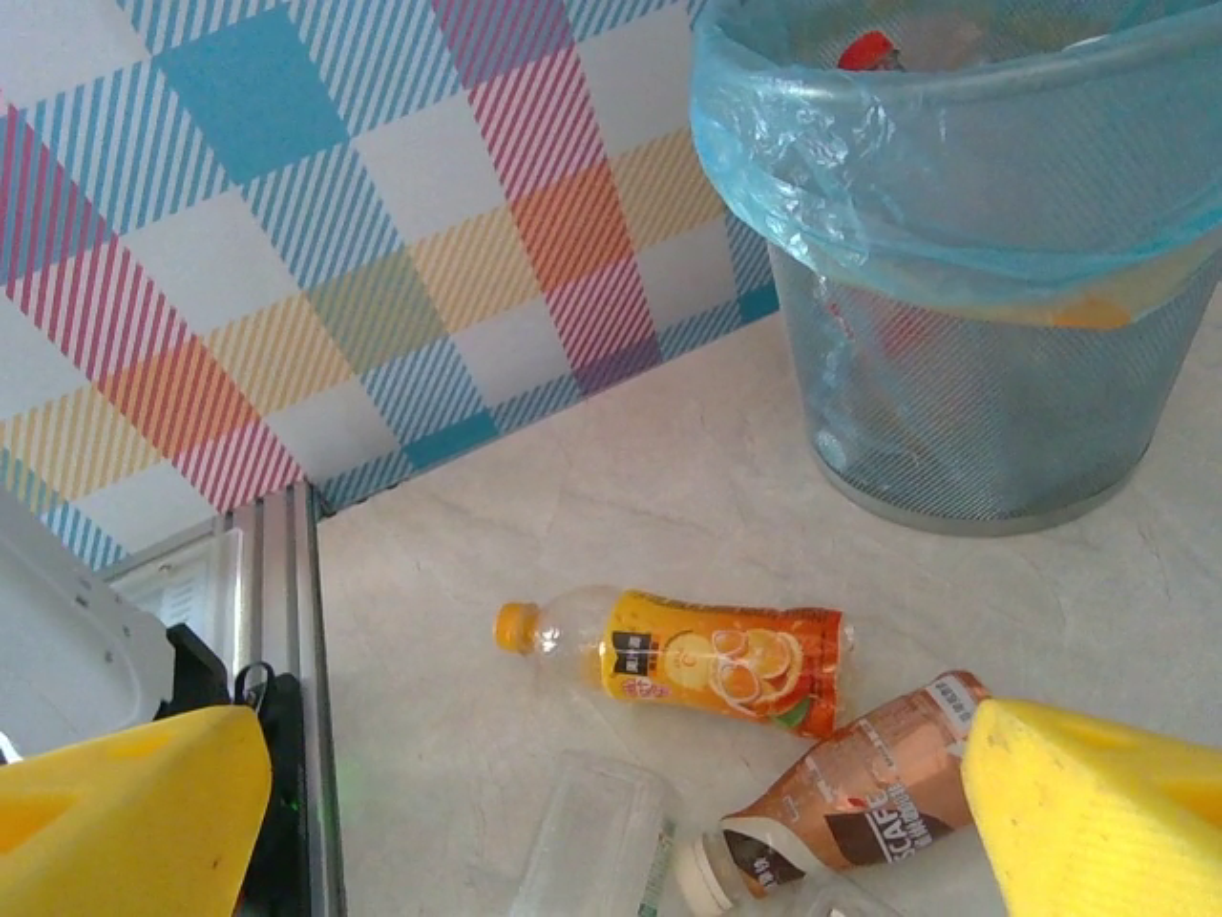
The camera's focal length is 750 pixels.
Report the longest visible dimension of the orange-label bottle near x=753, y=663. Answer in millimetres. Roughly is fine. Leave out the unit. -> 122
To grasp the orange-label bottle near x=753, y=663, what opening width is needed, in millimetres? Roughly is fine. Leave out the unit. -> 51
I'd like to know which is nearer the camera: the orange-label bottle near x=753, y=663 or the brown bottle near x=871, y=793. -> brown bottle
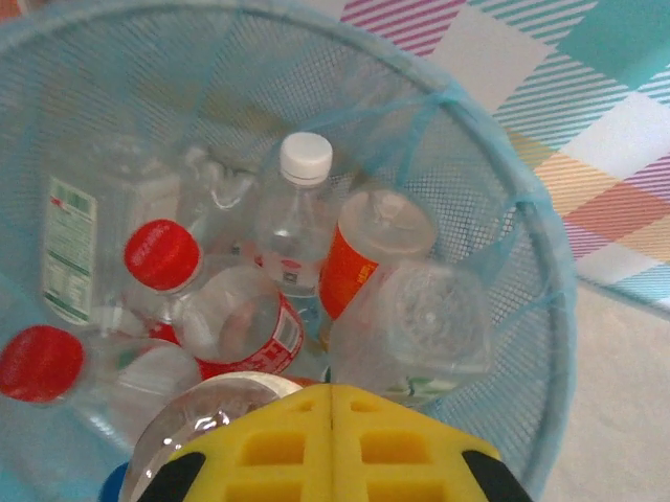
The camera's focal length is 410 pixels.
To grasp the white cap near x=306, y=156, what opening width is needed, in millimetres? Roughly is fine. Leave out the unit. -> 33
